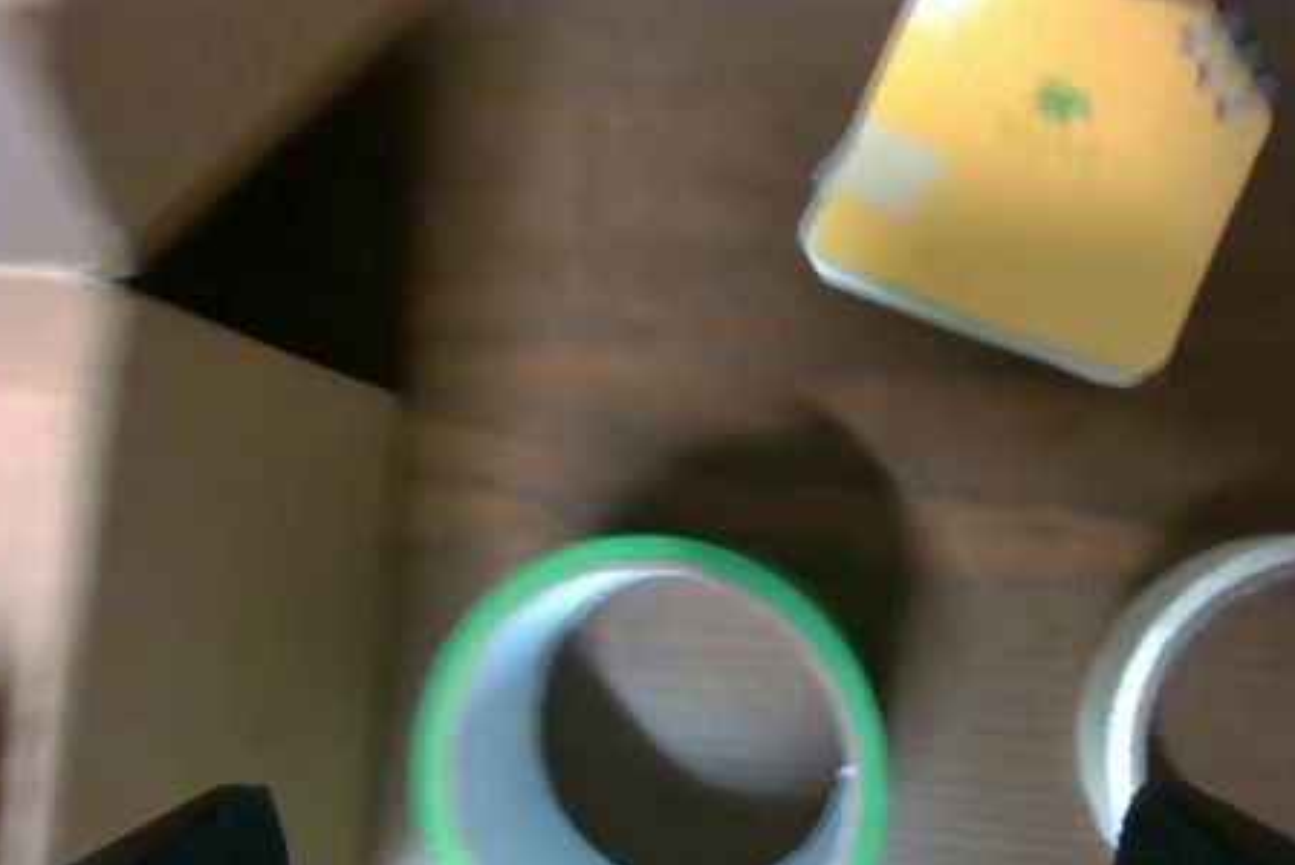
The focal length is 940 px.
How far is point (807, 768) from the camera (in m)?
0.215
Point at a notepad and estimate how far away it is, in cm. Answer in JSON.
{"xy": [1033, 177], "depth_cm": 19.5}
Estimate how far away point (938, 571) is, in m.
0.212
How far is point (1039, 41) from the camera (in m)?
0.196
